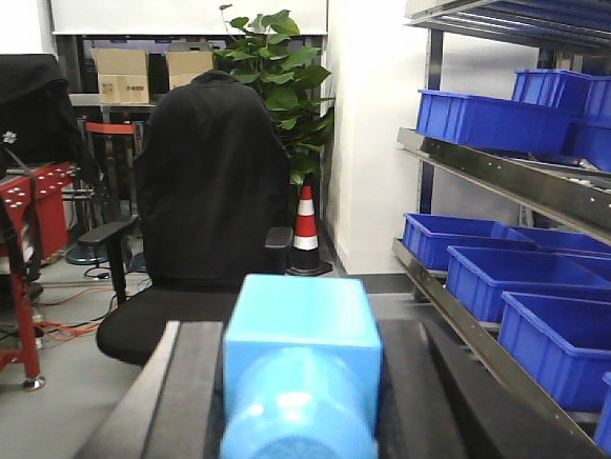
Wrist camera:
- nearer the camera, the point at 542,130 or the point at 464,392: the point at 464,392
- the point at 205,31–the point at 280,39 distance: 0.51 m
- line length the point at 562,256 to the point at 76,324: 2.04 m
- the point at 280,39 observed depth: 2.78 m
